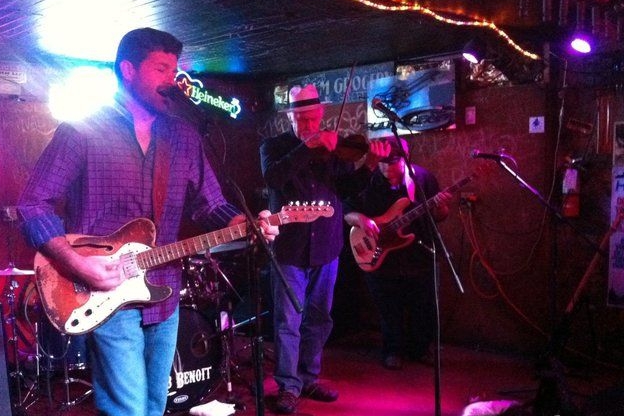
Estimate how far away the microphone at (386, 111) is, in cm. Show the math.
Opposite edges: (372, 99), (401, 122)
Actual size across the view ≈ 20.4 cm
Apparent size = sqrt((401 - 372)^2 + (122 - 99)^2) = 37 px
Focal length ≈ 610 px
Depth = focal length * actual size / apparent size = 610 * 20.4 / 37 = 336.3 cm
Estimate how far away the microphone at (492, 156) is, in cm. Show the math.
Opposite edges: (470, 154), (510, 156)
Actual size across the view ≈ 27.8 cm
Apparent size = sqrt((510 - 470)^2 + (156 - 154)^2) = 40 px
Depth = focal length * actual size / apparent size = 610 * 27.8 / 40 = 423.9 cm
